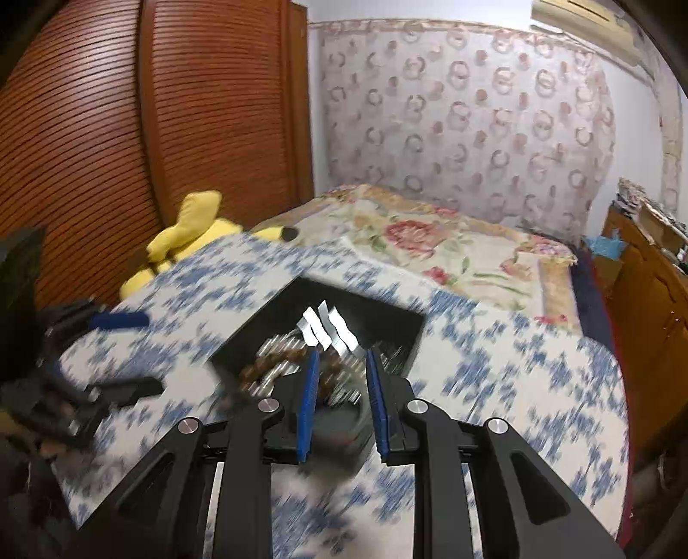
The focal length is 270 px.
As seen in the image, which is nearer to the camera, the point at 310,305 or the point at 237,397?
the point at 237,397

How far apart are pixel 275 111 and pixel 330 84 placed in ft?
3.67

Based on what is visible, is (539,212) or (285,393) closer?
(285,393)

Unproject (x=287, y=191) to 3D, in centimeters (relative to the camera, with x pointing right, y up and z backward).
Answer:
(-28.7, 51.2, -128.3)

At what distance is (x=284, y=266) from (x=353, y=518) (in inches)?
12.69

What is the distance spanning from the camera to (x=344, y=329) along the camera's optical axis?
0.25 m

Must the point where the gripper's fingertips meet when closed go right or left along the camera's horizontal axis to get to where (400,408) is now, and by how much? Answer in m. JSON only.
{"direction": "right", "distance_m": 0.018}

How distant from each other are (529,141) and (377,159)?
3.992 ft

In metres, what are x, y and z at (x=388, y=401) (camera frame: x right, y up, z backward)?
(0.015, -0.037, -0.082)

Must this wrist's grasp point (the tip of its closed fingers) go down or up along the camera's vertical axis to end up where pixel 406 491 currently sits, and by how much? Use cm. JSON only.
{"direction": "down", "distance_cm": 10.7}

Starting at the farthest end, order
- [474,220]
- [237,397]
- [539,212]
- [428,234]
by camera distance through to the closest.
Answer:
1. [539,212]
2. [474,220]
3. [428,234]
4. [237,397]

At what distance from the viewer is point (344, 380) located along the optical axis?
20.1cm

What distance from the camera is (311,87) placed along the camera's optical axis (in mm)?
1708

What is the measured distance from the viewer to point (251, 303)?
31.2 centimetres

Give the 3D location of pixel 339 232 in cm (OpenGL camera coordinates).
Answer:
(-1.3, 23.1, -104.2)

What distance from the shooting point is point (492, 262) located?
0.89m

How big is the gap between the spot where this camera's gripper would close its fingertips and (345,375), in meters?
0.08

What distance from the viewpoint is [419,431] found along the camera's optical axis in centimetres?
6.9

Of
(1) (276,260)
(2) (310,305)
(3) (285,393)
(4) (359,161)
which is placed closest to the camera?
(3) (285,393)

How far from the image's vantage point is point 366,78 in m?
1.55

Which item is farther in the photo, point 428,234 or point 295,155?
point 295,155

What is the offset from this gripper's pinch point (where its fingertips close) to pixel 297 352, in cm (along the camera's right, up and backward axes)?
(-4.0, -1.7, -9.2)

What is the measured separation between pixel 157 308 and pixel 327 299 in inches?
9.99

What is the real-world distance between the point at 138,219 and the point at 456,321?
3.096 ft

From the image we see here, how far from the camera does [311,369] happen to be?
0.10 m

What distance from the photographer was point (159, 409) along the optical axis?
19.1cm

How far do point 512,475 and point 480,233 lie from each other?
4.012ft
